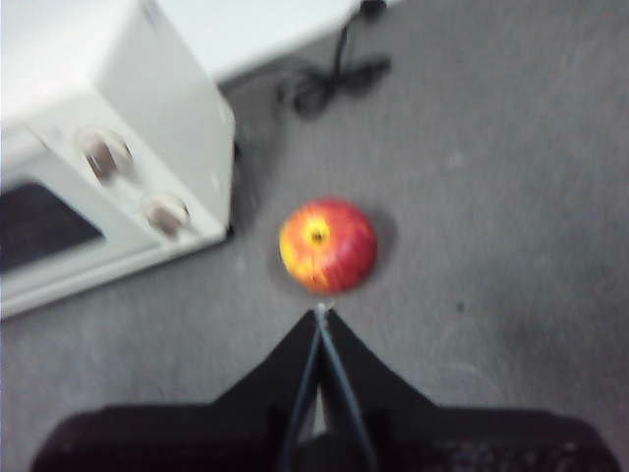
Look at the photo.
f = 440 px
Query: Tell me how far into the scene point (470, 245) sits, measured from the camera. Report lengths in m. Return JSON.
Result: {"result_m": 0.342}
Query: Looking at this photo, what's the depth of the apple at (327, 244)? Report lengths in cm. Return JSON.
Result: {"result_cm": 32.7}
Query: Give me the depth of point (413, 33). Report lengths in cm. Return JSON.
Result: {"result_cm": 55.6}
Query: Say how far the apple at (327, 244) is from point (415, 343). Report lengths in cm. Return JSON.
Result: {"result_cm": 9.4}
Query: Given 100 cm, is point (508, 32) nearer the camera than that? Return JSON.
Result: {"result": true}
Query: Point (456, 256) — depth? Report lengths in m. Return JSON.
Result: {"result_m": 0.341}
